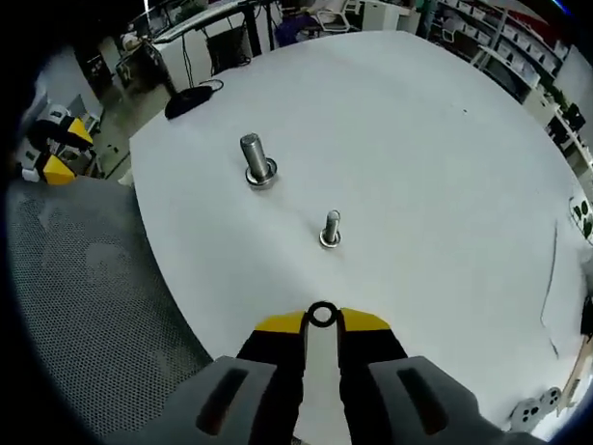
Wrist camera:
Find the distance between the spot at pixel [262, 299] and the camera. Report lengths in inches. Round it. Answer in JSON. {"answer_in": 7}
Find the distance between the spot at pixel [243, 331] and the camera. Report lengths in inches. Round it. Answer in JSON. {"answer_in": 7}
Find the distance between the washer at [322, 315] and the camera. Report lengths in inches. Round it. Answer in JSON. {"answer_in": 7}
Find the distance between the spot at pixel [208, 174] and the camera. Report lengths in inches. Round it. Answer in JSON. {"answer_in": 10}
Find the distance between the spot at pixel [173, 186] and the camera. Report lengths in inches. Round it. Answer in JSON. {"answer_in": 10}
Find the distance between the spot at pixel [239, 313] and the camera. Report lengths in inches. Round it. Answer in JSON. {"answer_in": 7}
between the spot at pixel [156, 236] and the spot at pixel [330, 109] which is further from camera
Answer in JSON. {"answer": "spot at pixel [330, 109]"}
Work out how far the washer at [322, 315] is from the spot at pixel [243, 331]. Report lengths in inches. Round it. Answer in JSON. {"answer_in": 3}
